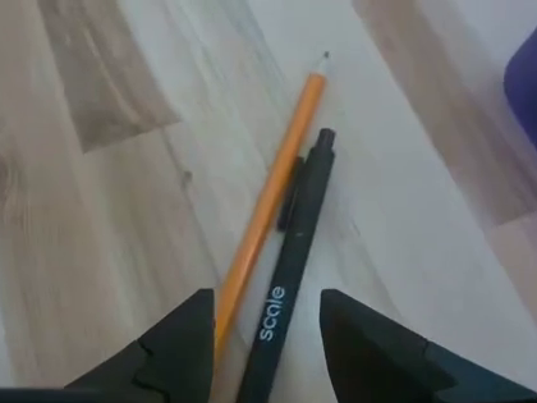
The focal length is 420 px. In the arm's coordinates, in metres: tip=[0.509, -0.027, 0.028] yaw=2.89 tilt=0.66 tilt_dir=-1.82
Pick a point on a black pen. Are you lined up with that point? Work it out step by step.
Black pen: pixel (276, 320)
Going straight down, the gripper lands at: (262, 317)
Error right in the picture ~ 0.004 m
Error up in the picture ~ -0.001 m
Picture right, in the arm's axes = (cos(yaw), sin(yaw)) = (cos(2.89), sin(2.89)) = (-0.969, 0.249)
Picture up, in the arm's axes = (-sin(yaw), cos(yaw)) = (-0.249, -0.969)
Move = error right * picture right + error up * picture up = 0.004 * (-0.969, 0.249) + (-0.001) * (-0.249, -0.969) = (-0.004, 0.002) m
Target = tip + move = (0.509, -0.027) + (-0.004, 0.002) = (0.505, -0.025) m
Length of the move = sqrt((-0.004)**2 + 0.002**2) = 0.004 m
Lined up (within 0.02 m)? 0.004 < 0.02, so yes
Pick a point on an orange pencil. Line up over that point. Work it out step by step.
Orange pencil: pixel (266, 205)
Going straight down, the gripper lands at: (262, 317)
Error right in the picture ~ 0.003 m
Error up in the picture ~ 0.041 m
Picture right, in the arm's axes = (cos(yaw), sin(yaw)) = (cos(2.89), sin(2.89)) = (-0.969, 0.249)
Picture up, in the arm's axes = (-sin(yaw), cos(yaw)) = (-0.249, -0.969)
Move = error right * picture right + error up * picture up = 0.003 * (-0.969, 0.249) + 0.041 * (-0.249, -0.969) = (-0.013, -0.039) m
Target = tip + move = (0.509, -0.027) + (-0.013, -0.039) = (0.496, -0.066) m
Length of the move = sqrt((-0.013)**2 + (-0.039)**2) = 0.041 m
Lined up before the move (within 0.02 m)? 0.041 >= 0.02, so no
